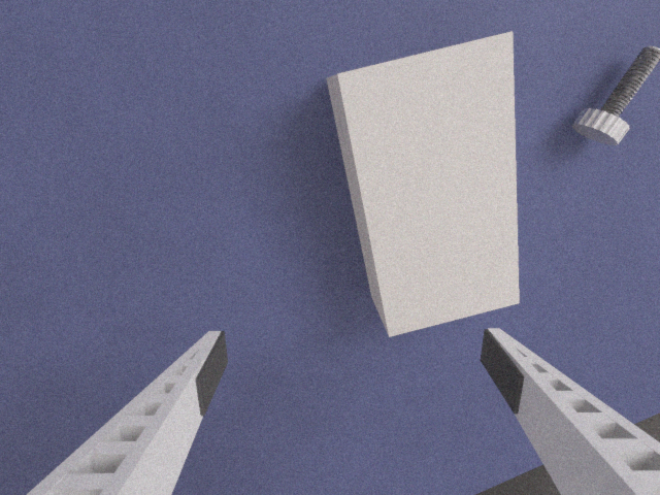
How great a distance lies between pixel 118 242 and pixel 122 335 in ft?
0.158

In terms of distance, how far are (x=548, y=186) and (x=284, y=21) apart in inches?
5.37

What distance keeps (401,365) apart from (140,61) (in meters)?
0.185

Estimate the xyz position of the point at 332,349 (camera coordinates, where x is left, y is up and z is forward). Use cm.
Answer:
(-0.1, -5.3, 19.6)

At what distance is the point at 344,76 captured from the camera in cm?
11.7

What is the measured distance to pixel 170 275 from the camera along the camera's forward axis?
0.560ft

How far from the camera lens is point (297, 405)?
0.208 m

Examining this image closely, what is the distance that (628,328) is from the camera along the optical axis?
0.705ft

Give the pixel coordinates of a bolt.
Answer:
[606, 118]

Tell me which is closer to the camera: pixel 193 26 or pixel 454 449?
pixel 193 26

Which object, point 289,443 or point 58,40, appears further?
point 289,443

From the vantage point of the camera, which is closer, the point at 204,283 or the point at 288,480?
the point at 204,283

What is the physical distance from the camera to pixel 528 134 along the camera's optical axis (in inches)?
6.50

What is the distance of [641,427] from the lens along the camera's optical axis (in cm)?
161.4

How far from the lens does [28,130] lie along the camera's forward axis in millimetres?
142

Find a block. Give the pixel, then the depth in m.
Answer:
[433, 180], 0.133 m

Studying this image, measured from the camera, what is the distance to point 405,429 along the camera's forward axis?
0.737 ft

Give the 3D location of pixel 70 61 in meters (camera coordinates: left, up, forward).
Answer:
(0.094, 0.067, 0.135)

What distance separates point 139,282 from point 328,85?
0.391ft
